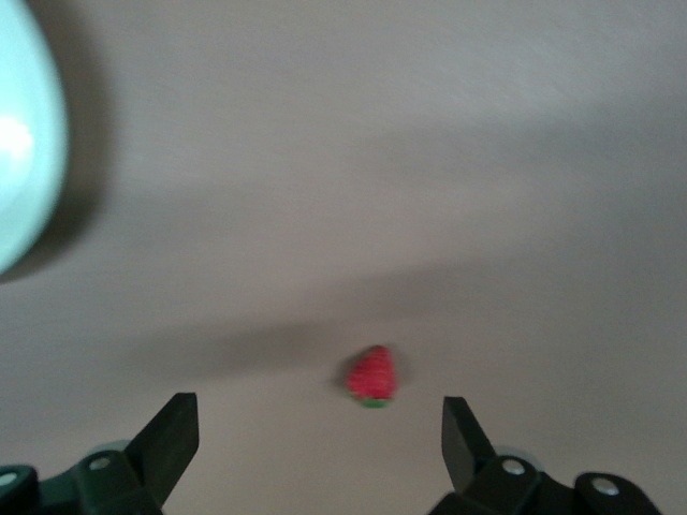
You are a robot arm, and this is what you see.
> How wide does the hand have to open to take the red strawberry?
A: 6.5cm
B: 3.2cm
B
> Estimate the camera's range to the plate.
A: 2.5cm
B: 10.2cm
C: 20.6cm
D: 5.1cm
C
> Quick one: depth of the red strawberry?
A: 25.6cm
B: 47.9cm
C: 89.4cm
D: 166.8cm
A
